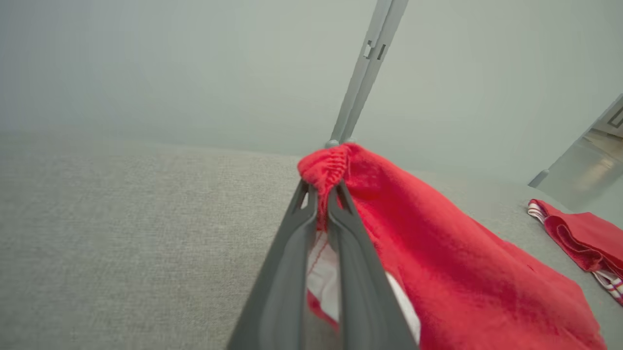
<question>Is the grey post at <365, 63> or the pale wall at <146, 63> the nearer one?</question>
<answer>the pale wall</answer>
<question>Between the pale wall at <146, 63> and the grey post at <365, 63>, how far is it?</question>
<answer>46 cm</answer>
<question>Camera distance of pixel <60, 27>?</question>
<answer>39 cm</answer>
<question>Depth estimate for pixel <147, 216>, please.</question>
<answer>20 cm</answer>
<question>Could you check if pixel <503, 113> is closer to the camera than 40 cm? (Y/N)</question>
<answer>N</answer>
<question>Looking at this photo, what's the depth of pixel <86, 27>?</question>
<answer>40 cm</answer>
